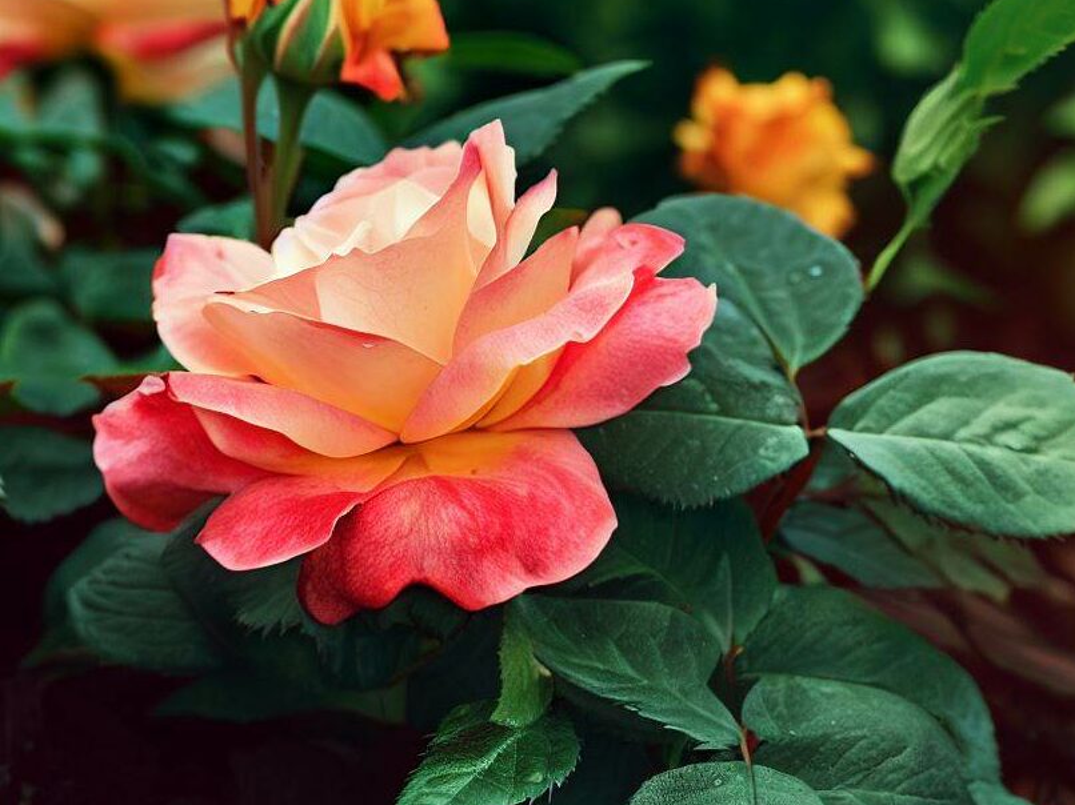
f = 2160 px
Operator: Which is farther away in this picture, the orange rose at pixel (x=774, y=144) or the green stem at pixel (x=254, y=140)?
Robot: The orange rose
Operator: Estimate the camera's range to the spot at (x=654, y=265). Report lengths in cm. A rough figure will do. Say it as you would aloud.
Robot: Thirty-five centimetres
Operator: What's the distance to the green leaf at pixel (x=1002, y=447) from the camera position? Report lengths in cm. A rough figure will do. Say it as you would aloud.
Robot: Thirty-six centimetres
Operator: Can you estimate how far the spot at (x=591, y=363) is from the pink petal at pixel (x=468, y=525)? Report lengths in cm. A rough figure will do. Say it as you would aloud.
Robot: Three centimetres
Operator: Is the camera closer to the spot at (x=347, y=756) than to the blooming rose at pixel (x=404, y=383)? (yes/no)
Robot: No
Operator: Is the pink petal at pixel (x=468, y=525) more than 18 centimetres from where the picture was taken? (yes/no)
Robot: Yes
